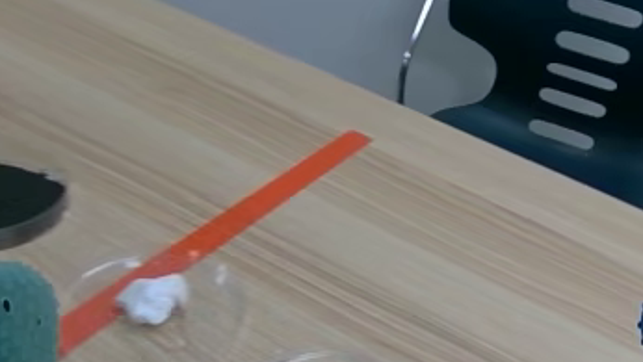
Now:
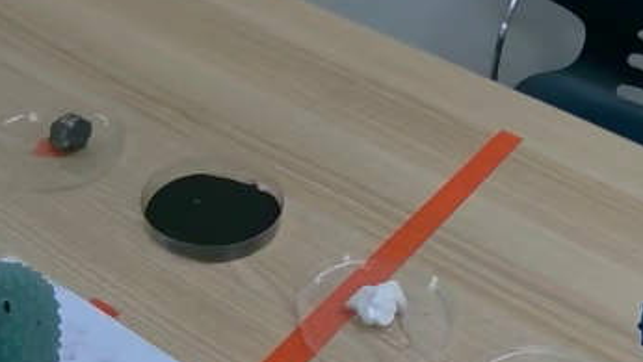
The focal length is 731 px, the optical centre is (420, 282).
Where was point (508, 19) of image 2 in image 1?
[411, 48]
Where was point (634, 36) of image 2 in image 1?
[544, 69]
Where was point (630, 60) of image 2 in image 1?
[542, 94]
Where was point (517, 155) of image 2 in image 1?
[363, 154]
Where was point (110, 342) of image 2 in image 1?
out of view
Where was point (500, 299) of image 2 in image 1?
[309, 300]
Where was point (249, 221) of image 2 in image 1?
[24, 210]
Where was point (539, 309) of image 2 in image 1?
[354, 311]
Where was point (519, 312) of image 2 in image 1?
[328, 315]
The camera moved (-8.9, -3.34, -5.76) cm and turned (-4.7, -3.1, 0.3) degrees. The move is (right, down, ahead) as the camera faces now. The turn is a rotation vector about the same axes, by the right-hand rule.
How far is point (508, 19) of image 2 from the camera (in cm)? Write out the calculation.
In image 1: (411, 48)
Lens distortion: small
With the camera's turn undone = (411, 48) rotated by (4.7, 3.1, -0.3) degrees = (449, -20)
Disparity in x = 449 - 508 = -59 px
Pixels from centre = 449 - 420 = 29 px
Depth = (focal length · move right - pixels from centre · move ahead) / disparity = (731 · (-8.9) - 29 · (-5.76)) / (-59) = (-6505.9 - (-167.04)) / (-59) = -6338.86 / (-59) = 107.4 cm
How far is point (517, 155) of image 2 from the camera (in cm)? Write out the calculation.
In image 1: (363, 154)
Lens distortion: small
With the camera's turn undone = (363, 154) rotated by (4.7, 3.1, -0.3) degrees = (401, 92)
Disparity in x = 401 - 517 = -116 px
Pixels from centre = 401 - 420 = -19 px
Depth = (focal length · move right - pixels from centre · move ahead) / disparity = (731 · (-8.9) - (-19) · (-5.76)) / (-116) = (-6505.9 - 109.44) / (-116) = -6615.34 / (-116) = 57.0 cm
